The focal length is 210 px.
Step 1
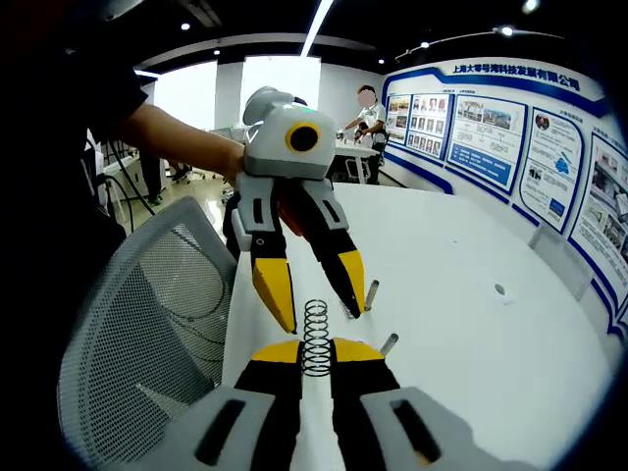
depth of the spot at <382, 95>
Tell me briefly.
Roughly 388.3 centimetres from the viewpoint.
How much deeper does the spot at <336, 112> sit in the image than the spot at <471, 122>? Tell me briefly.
224.4 centimetres behind.
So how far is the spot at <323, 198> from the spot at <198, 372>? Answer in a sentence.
They're about 27.5 centimetres apart.
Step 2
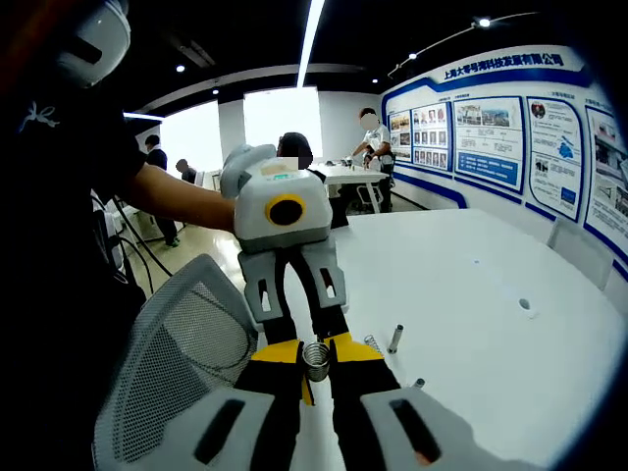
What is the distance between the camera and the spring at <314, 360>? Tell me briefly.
About 10.7 centimetres from the camera.
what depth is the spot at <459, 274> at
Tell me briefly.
44.6 centimetres from the camera.
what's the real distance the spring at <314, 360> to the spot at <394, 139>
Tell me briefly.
Somewhere around 477.9 centimetres.
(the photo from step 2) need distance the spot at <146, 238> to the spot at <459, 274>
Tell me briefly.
Approximately 431.9 centimetres.
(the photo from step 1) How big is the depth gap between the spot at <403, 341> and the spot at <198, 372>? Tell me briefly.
Roughly 5.7 centimetres.
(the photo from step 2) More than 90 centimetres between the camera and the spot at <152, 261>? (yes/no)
Yes.
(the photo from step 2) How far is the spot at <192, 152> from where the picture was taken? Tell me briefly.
Approximately 403.1 centimetres.
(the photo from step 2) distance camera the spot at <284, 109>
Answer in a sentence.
That's 394.2 centimetres.
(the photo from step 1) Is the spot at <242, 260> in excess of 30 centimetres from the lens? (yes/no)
Yes.
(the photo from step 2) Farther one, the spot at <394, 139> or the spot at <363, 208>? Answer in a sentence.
The spot at <394, 139> is the farther one.
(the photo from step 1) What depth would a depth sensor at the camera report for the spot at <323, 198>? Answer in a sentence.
The depth is 18.0 centimetres.
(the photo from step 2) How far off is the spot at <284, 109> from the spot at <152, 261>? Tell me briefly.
Roughly 401.5 centimetres in a straight line.
